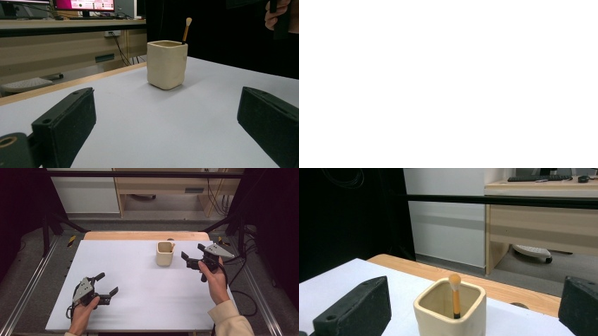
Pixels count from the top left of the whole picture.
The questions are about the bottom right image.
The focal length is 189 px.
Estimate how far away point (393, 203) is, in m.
1.459
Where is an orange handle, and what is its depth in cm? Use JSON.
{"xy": [456, 297], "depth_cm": 19.7}
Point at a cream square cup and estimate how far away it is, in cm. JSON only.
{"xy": [451, 329], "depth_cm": 21.5}
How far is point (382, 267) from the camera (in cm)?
57.6
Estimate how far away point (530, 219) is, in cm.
127.4
